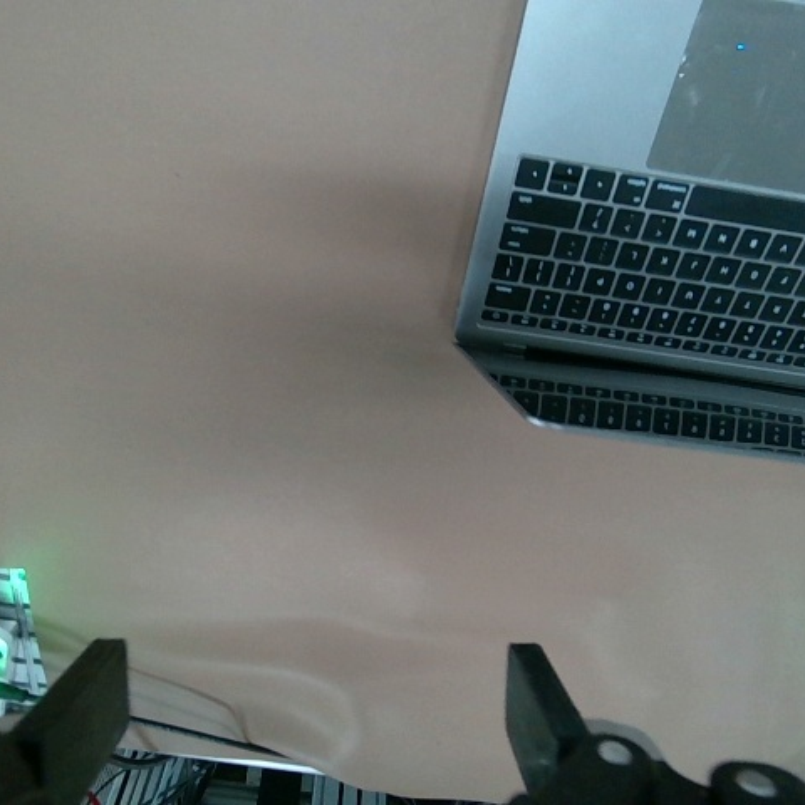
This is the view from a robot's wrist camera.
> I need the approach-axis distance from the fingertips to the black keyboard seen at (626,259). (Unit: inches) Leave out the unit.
9.2
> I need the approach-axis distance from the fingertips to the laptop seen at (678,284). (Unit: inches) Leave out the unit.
9.4
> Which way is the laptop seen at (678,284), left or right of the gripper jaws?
right
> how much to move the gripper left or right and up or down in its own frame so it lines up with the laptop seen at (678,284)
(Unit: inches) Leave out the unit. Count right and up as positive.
8.0, 4.6
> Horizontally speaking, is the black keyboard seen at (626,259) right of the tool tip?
yes
